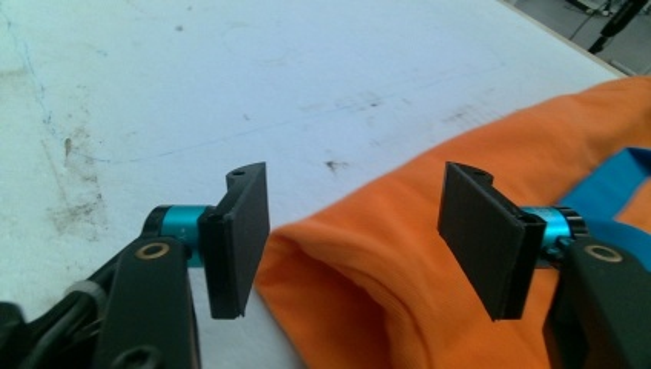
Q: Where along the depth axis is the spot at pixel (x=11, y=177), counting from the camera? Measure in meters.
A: around 0.136 meters
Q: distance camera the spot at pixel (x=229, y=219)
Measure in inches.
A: around 2.9 inches
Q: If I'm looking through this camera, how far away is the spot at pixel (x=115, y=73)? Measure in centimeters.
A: around 19.1 centimeters
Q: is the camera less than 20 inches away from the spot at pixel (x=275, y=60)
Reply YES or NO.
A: YES
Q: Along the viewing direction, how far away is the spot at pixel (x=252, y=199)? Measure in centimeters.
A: around 9.0 centimeters
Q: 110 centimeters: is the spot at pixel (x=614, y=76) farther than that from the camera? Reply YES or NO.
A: NO
